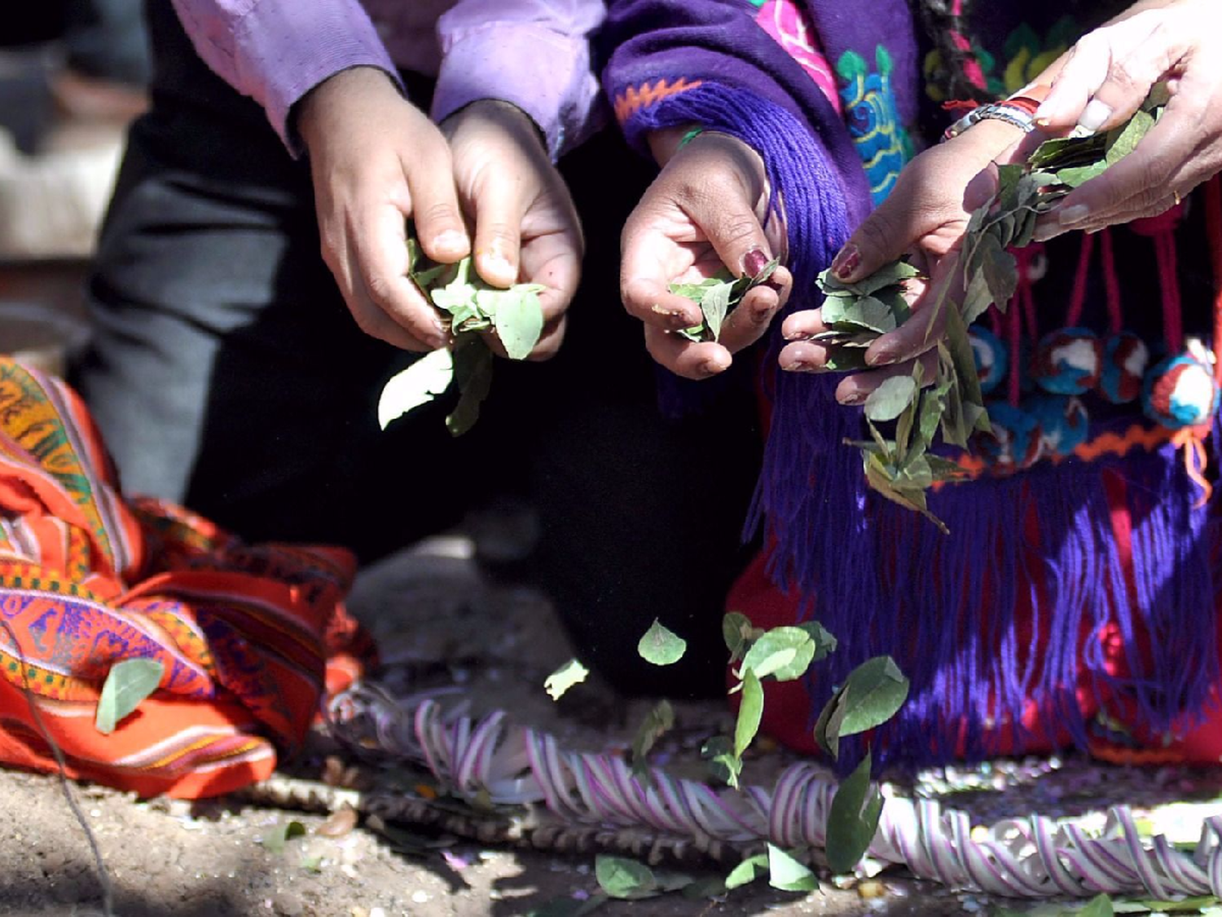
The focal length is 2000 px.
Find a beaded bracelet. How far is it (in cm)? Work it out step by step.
Position in the image: (1004, 112)
Edges: (942, 132), (1046, 94)
Size in the image = √((1046 − 942)² + (132 − 94)²) = 111 px
Real size ≈ 5.3 cm
Depth = focal length × real size ÷ size in the image = 2000 × 5.3 ÷ 111 = 95.5 cm
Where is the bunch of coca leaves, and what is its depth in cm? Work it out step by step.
Position in the image: (960, 307)
Edges: (865, 476), (1158, 87)
Size in the image = √((1158 − 865)² + (476 − 87)²) = 487 px
Real size ≈ 22.3 cm
Depth = focal length × real size ÷ size in the image = 2000 × 22.3 ÷ 487 = 91.6 cm
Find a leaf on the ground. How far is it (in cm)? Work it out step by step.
Position in the image: (853, 818)
Edges: (840, 872), (868, 752)
Size in the image = √((868 − 840)² + (872 − 752)²) = 123 px
Real size ≈ 5.9 cm
Depth = focal length × real size ÷ size in the image = 2000 × 5.9 ÷ 123 = 95.9 cm
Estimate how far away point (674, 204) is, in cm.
97.6
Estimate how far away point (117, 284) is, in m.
1.336
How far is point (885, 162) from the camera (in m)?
1.066
